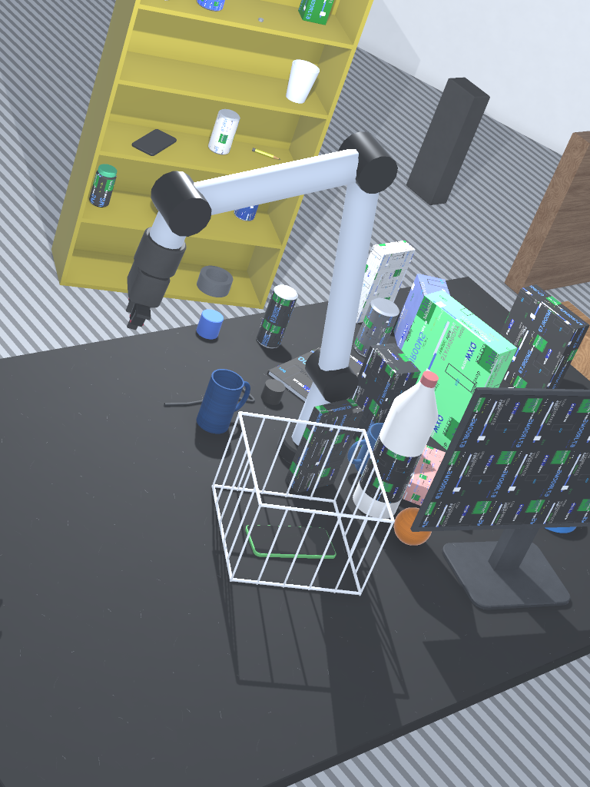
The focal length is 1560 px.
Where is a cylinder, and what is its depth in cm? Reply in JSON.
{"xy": [210, 323], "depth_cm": 326.4}
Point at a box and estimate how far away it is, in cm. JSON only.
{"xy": [323, 445], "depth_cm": 290.5}
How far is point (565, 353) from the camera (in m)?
3.406
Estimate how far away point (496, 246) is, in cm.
581.1
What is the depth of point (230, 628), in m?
2.609
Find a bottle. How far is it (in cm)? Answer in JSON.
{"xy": [399, 446], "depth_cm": 287.7}
